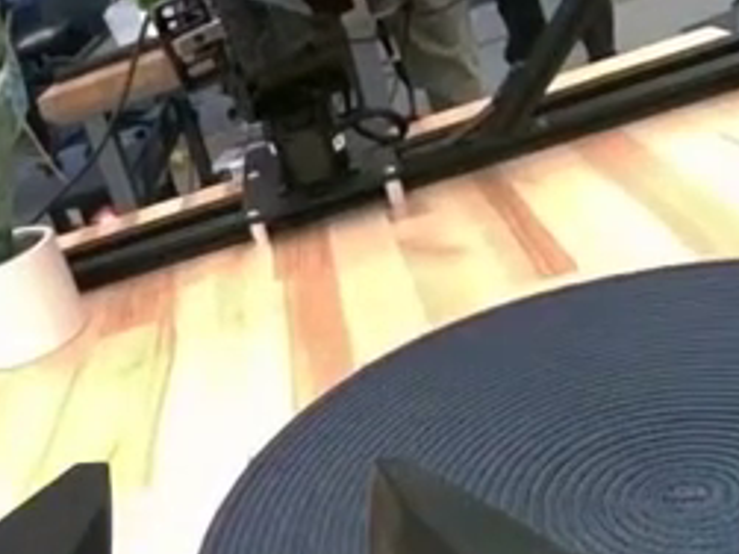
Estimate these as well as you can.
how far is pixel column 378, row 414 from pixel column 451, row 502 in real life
Just about 37.9 cm.

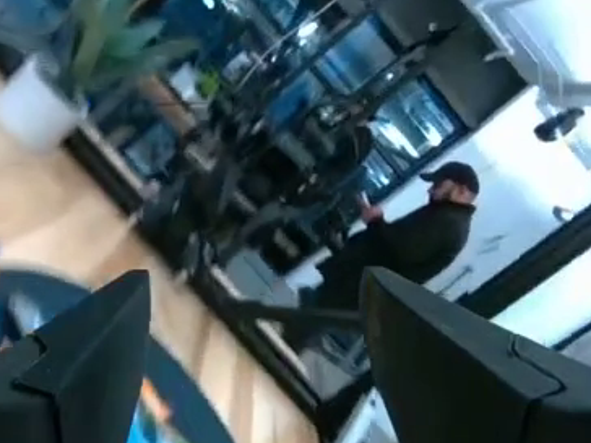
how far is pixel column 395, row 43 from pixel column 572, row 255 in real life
Just about 378.9 cm.

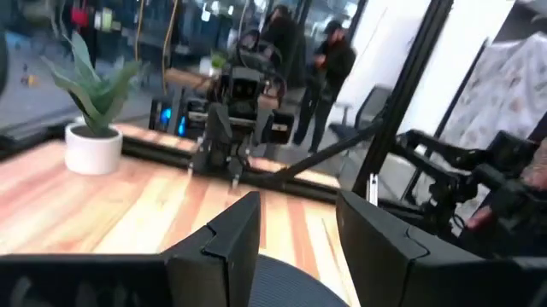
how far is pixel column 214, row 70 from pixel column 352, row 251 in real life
Just about 215.4 cm.

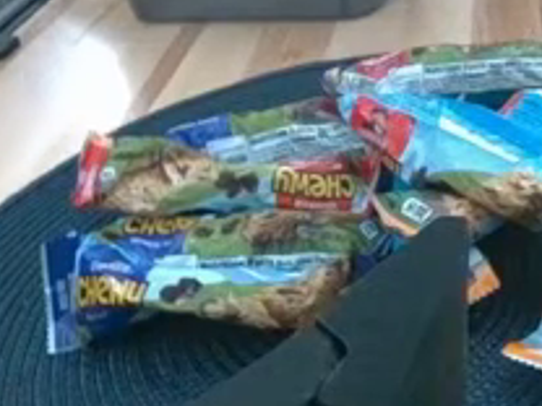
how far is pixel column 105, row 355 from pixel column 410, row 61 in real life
Just about 17.1 cm.

